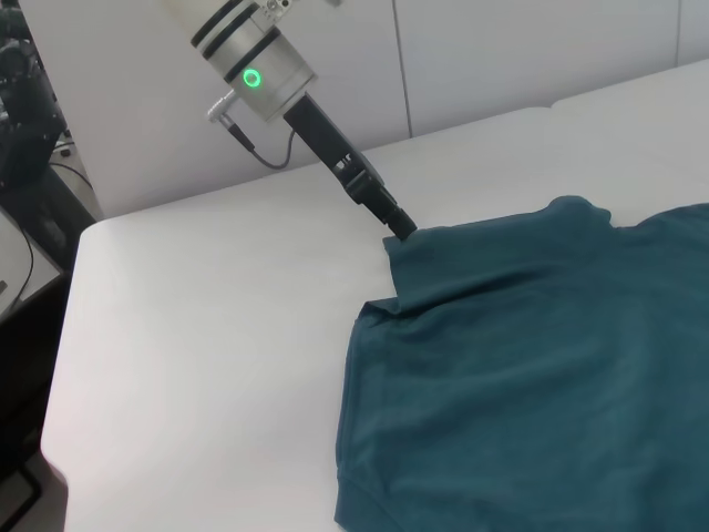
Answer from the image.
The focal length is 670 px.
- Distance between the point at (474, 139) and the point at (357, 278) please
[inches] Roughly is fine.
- 12 inches
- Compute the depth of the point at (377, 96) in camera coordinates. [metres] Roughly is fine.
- 0.83 metres
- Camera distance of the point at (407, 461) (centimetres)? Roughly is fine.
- 39 centimetres
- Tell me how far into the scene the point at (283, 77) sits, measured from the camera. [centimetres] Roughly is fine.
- 46 centimetres
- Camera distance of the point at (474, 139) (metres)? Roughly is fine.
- 0.81 metres
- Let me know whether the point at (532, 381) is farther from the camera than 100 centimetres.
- No
